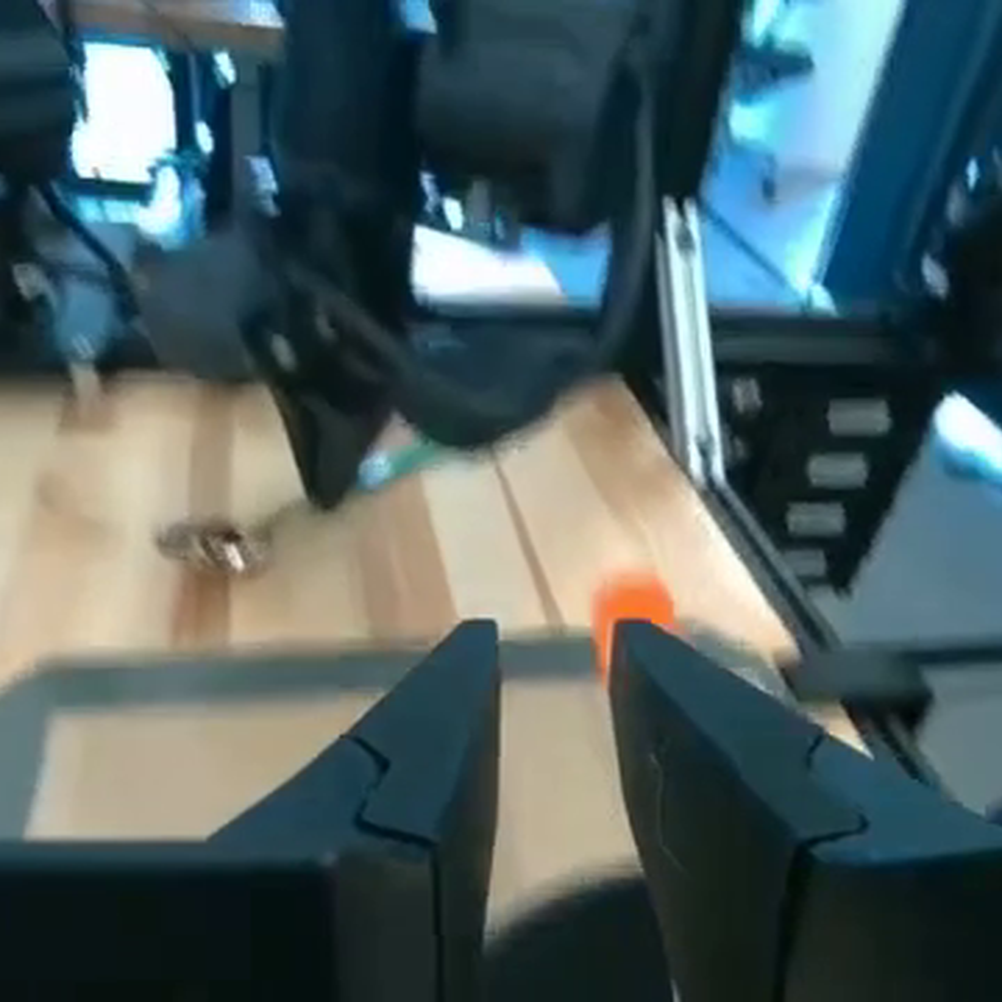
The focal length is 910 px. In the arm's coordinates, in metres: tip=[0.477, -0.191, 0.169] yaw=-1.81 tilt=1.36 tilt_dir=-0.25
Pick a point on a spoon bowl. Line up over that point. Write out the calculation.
Spoon bowl: pixel (210, 546)
Spot straight below the gripper: below the image
Offset right in the image ≈ -0.119 m
Offset up in the image ≈ 0.245 m
Image right, in the arm's axes = (cos(yaw), sin(yaw)) = (cos(-1.81), sin(-1.81)) = (-0.237, -0.972)
Image up, in the arm's axes = (-sin(yaw), cos(yaw)) = (0.972, -0.237)
Move = offset right · image right + offset up · image up = -0.119 · (-0.237, -0.972) + 0.245 · (0.972, -0.237) = (0.266, 0.058) m
New position = tip + move = (0.477, -0.191) + (0.266, 0.058) = (0.743, -0.133) m
Distance to move = √(0.266² + 0.058²) = 0.272 m
Already lined up (within 0.02 m)? 0.272 ≥ 0.02, so no
